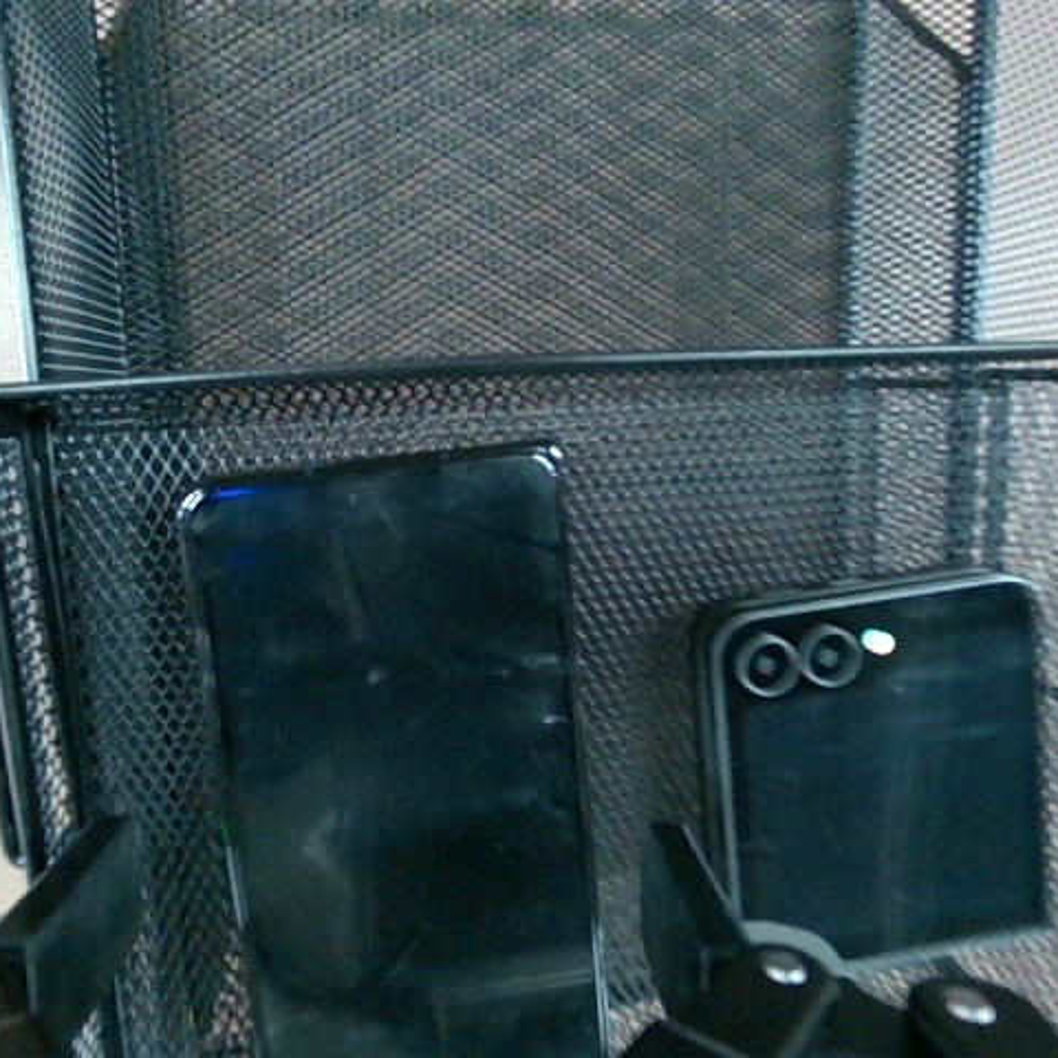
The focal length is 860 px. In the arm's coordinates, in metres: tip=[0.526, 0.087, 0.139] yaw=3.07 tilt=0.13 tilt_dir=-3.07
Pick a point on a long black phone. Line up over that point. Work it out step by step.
Long black phone: at (395, 739)
Where the gripper would land: (395, 817)
Gap right in the picture ≈ 0.001 m
Gap up in the picture ≈ 0.017 m
Picture right, in the arm's axes = (cos(yaw), sin(yaw)) = (cos(3.07), sin(3.07)) = (-0.997, 0.072)
Picture up, in the arm's axes = (-sin(yaw), cos(yaw)) = (-0.072, -0.997)
Move = gap right × picture right + gap up × picture up = 0.001 × (-0.997, 0.072) + 0.017 × (-0.072, -0.997) = (-0.002, -0.017) m
Goal = tip + move = (0.526, 0.087) + (-0.002, -0.017) = (0.524, 0.070) m
Length of the move = √((-0.002)² + (-0.017)²) = 0.017 m
Lined up already (within 0.02 m)? 0.017 < 0.02, so yes
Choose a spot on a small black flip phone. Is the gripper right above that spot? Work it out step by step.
Small black flip phone: at (880, 761)
Where the gripper would land: (395, 817)
Gap right in the picture ≈ 0.101 m
Gap up in the picture ≈ 0.010 m
Picture right, in the arm's axes = (cos(yaw), sin(yaw)) = (cos(3.07), sin(3.07)) = (-0.997, 0.072)
Picture up, in the arm's axes = (-sin(yaw), cos(yaw)) = (-0.072, -0.997)
Move = gap right × picture right + gap up × picture up = 0.101 × (-0.997, 0.072) + 0.010 × (-0.072, -0.997) = (-0.101, -0.003) m
Goal = tip + move = (0.526, 0.087) + (-0.101, -0.003) = (0.425, 0.084) m
Length of the move = √((-0.101)² + (-0.003)²) = 0.101 m
Lined up (within 0.02 m)? 0.101 ≥ 0.02, so no
